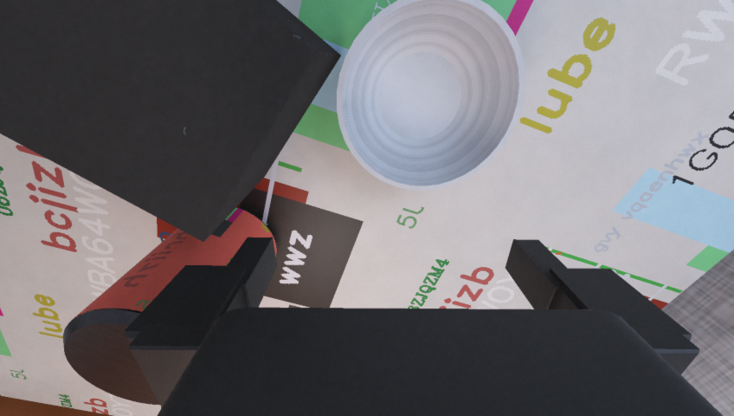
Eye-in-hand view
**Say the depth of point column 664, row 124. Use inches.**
Approximately 7.2 inches

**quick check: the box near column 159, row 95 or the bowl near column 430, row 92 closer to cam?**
The box

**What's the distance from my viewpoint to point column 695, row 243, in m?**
Approximately 0.228 metres

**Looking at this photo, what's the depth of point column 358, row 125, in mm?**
Approximately 169 millimetres

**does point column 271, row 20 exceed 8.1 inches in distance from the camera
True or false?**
False

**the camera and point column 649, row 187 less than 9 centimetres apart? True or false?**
False

